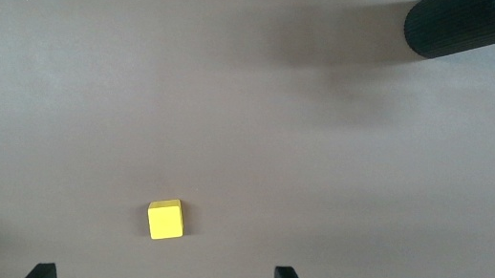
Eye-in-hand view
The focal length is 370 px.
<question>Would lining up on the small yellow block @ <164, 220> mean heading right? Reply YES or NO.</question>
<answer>NO</answer>
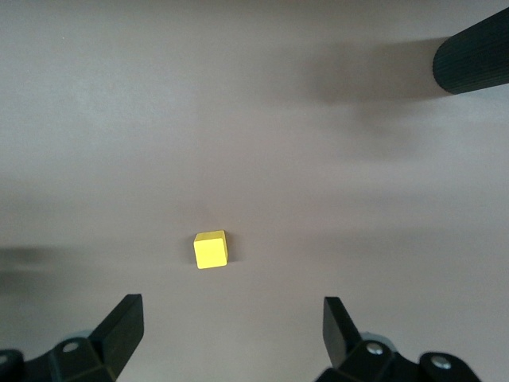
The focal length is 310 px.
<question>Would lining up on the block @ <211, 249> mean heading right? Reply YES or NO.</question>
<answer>NO</answer>
